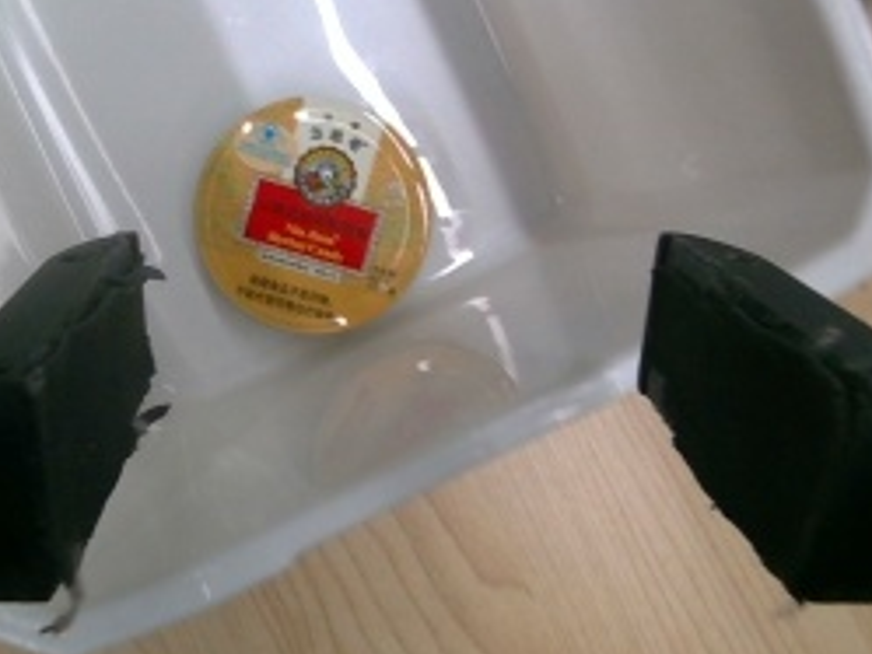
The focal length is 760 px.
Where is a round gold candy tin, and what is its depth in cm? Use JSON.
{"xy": [313, 197], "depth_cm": 22.0}
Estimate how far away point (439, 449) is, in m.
0.124
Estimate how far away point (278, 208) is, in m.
0.220
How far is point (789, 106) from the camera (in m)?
0.151
